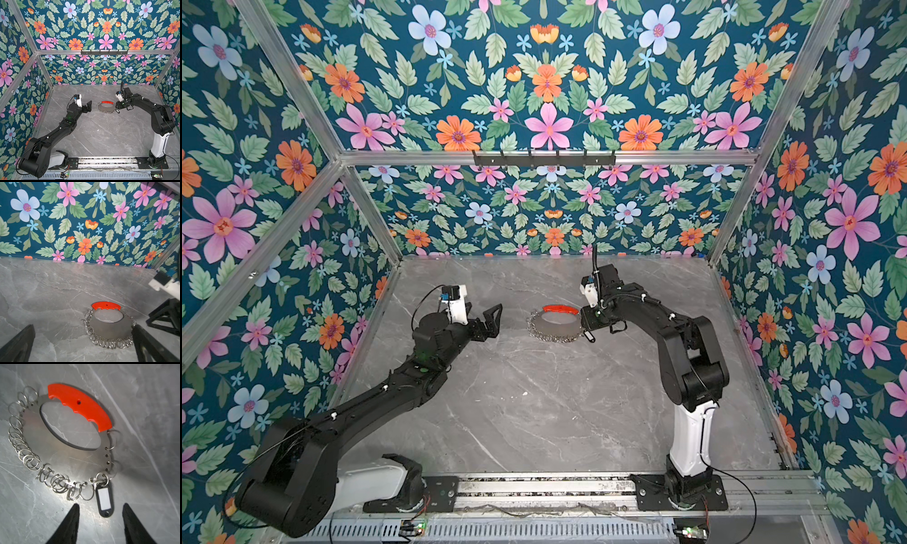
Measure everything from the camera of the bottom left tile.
(1) Is the black key located at (103, 500) less than 80 mm from where the fingers end? Yes or no?
Solution: yes
